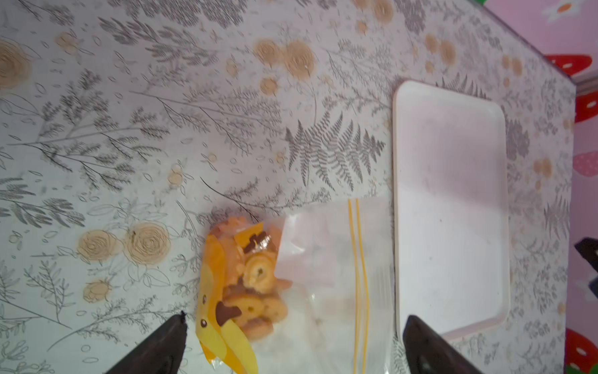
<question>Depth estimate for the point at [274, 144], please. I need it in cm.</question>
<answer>27 cm</answer>
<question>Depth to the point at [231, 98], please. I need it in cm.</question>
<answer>26 cm</answer>
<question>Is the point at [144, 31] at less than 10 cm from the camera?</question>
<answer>no</answer>
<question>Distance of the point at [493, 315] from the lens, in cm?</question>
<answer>40 cm</answer>
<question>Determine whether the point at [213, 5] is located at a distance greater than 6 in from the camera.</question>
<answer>yes</answer>
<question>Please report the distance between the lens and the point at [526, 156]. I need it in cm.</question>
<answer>47 cm</answer>
